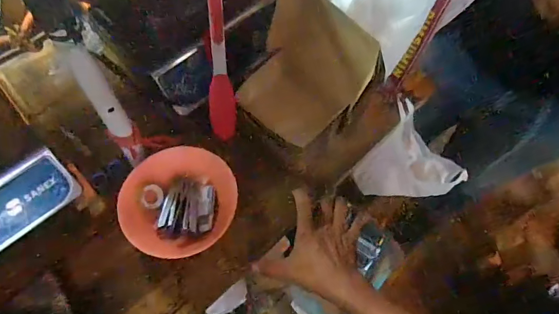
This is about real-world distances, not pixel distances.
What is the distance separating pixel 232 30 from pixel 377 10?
0.28 m

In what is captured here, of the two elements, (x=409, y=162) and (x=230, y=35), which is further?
(x=409, y=162)

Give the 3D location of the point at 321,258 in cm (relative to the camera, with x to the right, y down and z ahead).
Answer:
(5.7, 13.7, 52.3)

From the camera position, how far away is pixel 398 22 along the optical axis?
0.49m

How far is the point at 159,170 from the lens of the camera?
578 mm

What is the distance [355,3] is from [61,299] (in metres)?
0.55

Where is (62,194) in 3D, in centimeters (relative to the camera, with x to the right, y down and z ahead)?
(-31.4, 5.5, 56.3)

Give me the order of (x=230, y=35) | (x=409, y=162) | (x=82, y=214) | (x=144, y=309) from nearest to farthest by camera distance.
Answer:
(x=144, y=309)
(x=82, y=214)
(x=230, y=35)
(x=409, y=162)

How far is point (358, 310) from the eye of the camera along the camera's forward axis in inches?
18.70

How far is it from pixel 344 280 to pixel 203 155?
275mm

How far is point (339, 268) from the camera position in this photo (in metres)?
0.51

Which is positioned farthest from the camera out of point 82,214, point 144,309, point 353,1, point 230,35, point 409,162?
point 409,162

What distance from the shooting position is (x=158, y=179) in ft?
1.90

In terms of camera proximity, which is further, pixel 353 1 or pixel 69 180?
pixel 69 180

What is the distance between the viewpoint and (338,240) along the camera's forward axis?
53.3 centimetres

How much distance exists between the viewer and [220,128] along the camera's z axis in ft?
1.73

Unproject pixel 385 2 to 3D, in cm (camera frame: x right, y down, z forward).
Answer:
(12.9, -18.8, 47.3)

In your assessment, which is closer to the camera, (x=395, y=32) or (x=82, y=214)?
(x=395, y=32)

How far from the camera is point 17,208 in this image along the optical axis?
53.3cm

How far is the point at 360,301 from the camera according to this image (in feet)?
1.57

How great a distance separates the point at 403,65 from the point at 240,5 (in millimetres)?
310

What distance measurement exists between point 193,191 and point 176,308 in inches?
6.69

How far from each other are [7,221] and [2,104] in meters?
0.19
